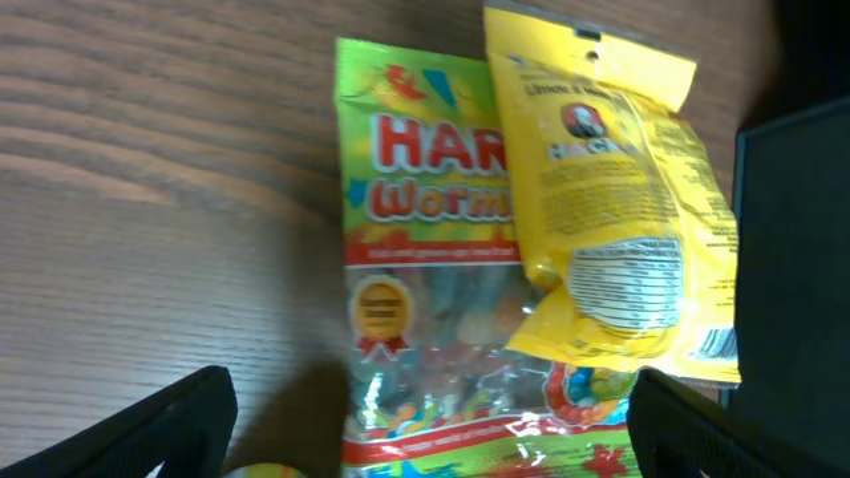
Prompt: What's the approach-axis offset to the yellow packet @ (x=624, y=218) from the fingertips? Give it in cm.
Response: 6.3 centimetres.

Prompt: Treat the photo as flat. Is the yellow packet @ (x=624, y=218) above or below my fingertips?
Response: Above.

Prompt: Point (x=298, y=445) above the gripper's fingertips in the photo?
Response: No.

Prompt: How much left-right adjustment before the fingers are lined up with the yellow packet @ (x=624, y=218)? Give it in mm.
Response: 67 millimetres right.

